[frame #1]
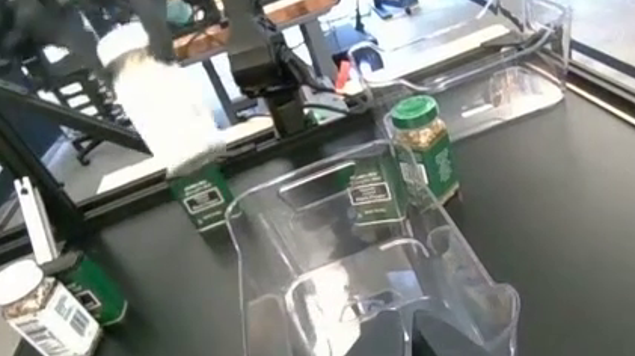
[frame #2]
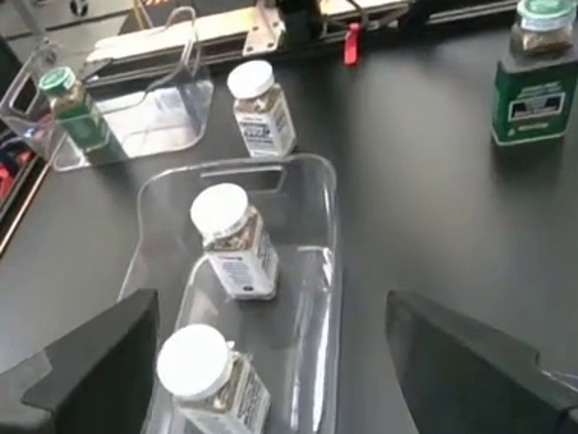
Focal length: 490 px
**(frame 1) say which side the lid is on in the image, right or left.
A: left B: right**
B

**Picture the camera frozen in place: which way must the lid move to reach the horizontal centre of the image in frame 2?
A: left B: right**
B

